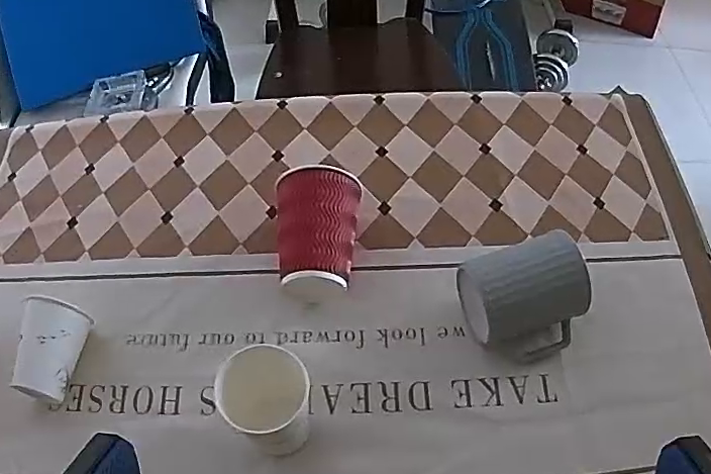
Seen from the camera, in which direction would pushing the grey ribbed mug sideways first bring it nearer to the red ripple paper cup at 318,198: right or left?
Left
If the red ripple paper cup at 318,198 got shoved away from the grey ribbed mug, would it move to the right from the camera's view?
No
